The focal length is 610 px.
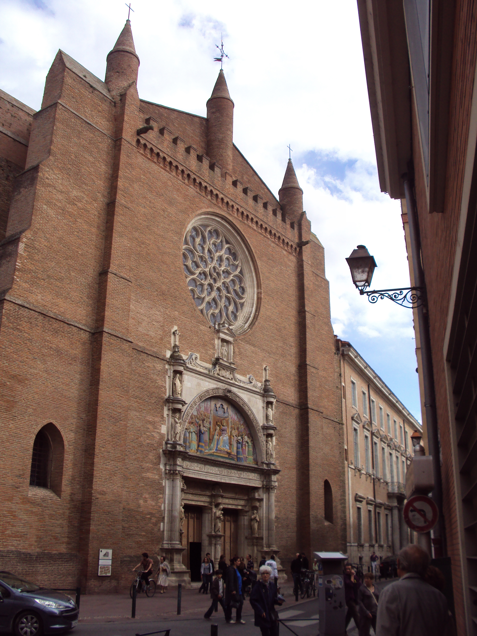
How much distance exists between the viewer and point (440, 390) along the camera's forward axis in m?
6.97

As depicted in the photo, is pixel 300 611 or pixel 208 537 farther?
pixel 208 537

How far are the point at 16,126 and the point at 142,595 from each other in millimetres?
15903

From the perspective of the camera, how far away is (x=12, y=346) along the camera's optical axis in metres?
15.6

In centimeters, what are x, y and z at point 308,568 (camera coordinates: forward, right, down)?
(2297, 264, 943)

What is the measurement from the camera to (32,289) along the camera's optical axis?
16594 millimetres

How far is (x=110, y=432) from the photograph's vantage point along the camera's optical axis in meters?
17.2

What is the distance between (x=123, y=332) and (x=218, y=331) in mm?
5192

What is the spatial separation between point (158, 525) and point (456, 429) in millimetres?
14964

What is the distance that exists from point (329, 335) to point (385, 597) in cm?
2617

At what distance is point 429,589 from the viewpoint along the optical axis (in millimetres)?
3506

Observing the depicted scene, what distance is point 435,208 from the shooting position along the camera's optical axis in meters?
4.52

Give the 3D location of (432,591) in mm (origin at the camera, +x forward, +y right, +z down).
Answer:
(3490, 1108, 1559)

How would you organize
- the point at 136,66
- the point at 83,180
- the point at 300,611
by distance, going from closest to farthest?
the point at 300,611 < the point at 83,180 < the point at 136,66

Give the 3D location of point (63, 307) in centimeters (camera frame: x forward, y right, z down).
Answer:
(1744, -498, -29)

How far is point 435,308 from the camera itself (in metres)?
7.00

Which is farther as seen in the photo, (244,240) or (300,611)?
(244,240)

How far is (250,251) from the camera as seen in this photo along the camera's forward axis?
26469 mm

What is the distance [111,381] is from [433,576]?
1462 cm

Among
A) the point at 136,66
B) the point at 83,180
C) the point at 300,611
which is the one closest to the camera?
the point at 300,611

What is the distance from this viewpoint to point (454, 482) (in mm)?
5262

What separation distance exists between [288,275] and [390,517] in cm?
2036

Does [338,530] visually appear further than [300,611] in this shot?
Yes
